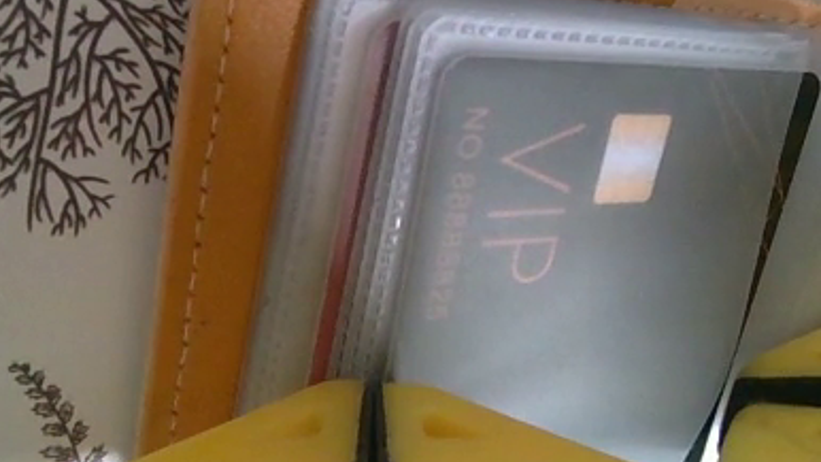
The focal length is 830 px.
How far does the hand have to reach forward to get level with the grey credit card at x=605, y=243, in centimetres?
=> 1.1
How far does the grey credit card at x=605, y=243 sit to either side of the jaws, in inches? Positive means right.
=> 1.1
